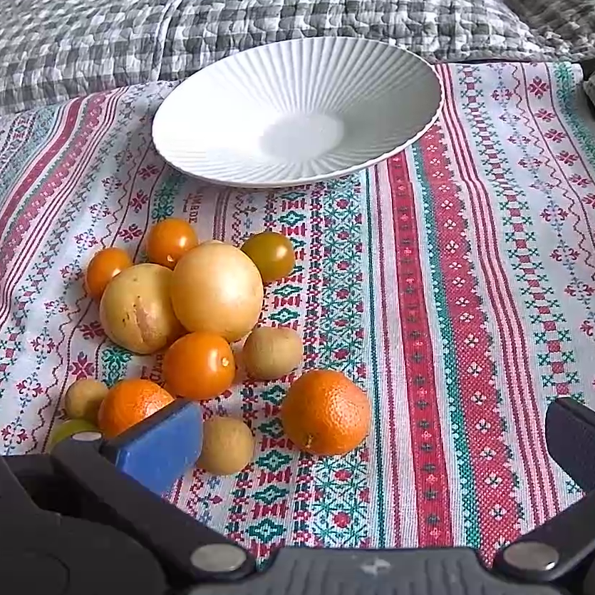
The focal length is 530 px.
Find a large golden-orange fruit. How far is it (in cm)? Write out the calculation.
Pixel: (217, 286)
Opposite edges: (172, 278), (263, 301)
Span in pixels = sqrt((263 - 172)^2 + (301 - 278)^2) = 94 px
Real span ≈ 4.7 cm
Distance = focal length * real span / span in pixels = 530 * 4.7 / 94 = 26.5 cm
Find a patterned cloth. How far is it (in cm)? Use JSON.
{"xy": [486, 273], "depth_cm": 29.1}
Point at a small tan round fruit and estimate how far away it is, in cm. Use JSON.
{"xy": [229, 443], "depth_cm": 21.2}
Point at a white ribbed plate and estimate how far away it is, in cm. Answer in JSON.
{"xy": [312, 109], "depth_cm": 41.0}
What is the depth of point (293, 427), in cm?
21.4
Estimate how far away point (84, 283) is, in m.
0.30
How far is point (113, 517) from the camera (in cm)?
6.4
